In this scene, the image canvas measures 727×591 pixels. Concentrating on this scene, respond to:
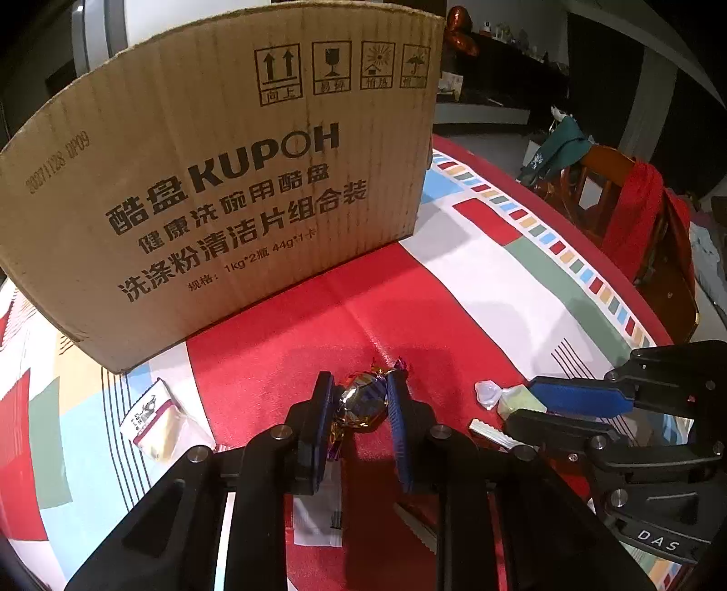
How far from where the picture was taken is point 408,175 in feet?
0.484

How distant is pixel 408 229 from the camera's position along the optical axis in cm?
19.0

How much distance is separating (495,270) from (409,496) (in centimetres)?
15.5

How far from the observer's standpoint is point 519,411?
107 millimetres

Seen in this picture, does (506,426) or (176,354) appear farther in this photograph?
(176,354)

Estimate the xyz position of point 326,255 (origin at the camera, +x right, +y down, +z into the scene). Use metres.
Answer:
(-0.020, -0.032, 0.164)

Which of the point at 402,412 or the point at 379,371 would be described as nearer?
the point at 402,412

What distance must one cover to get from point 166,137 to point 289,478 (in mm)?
118

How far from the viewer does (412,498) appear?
101 mm

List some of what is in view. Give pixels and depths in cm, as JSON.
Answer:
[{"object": "white packet", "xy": [159, 420], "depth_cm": 10.9}, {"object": "counter", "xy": [477, 282], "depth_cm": 17.5}, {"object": "cardboard box", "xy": [218, 181], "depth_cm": 9.2}, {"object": "foil candy", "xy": [361, 402], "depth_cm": 11.3}]

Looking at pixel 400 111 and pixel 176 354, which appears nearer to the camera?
pixel 400 111

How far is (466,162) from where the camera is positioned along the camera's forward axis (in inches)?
10.93

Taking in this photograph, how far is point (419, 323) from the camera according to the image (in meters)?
0.157

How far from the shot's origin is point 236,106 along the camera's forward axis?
0.073m

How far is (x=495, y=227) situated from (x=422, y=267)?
88 mm

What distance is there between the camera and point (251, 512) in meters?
0.047

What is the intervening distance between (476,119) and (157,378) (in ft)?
9.612

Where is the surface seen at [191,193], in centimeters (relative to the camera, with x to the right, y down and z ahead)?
(-6.6, -4.5, 8.9)
